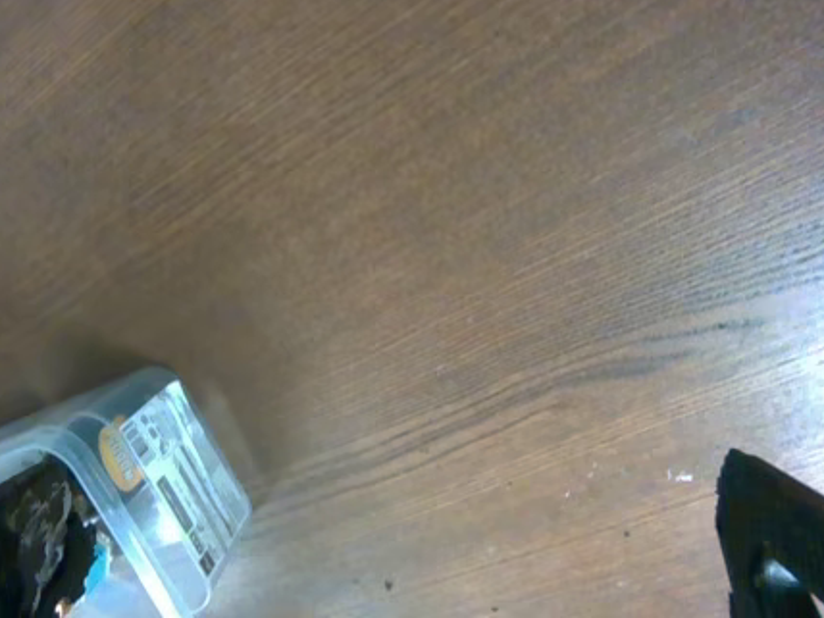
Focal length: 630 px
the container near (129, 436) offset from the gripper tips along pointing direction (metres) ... 0.16
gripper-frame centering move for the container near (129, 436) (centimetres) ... left 11 / down 12
